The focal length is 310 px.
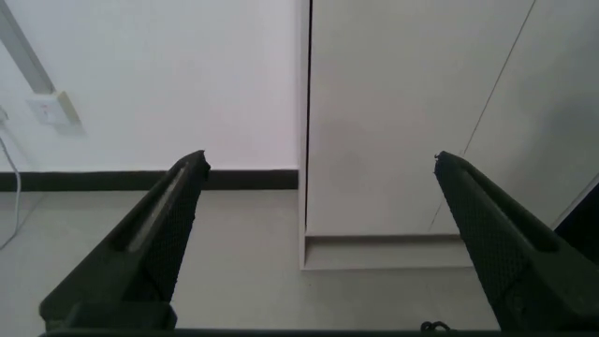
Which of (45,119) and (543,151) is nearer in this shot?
(543,151)

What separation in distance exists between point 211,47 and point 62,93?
0.286 metres

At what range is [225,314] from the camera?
49.8 cm

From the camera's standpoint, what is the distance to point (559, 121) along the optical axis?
0.349 meters

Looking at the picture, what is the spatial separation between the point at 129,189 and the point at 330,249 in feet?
1.504

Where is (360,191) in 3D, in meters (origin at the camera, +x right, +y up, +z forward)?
(0.089, -0.026, 0.418)

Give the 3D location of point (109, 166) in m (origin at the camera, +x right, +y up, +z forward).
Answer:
(-0.397, 0.013, 0.644)

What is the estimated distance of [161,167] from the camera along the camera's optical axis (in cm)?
65.1

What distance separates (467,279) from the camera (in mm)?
543

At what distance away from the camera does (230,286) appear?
531mm

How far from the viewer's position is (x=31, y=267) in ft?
1.819

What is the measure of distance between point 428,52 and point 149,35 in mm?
427

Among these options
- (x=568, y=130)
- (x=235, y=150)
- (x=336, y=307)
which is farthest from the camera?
(x=235, y=150)

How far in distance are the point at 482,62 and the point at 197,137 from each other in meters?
0.493

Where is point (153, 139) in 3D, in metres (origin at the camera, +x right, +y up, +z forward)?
(-0.284, 0.065, 0.607)

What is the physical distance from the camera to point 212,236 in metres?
0.601

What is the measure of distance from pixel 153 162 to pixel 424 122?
1.756ft

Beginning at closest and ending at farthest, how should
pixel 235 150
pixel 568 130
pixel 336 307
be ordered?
pixel 568 130, pixel 336 307, pixel 235 150

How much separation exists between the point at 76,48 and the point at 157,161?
241 mm

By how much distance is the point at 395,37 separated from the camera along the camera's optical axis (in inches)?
11.27

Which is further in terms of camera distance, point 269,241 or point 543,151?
point 269,241

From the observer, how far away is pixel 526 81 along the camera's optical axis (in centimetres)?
31.8
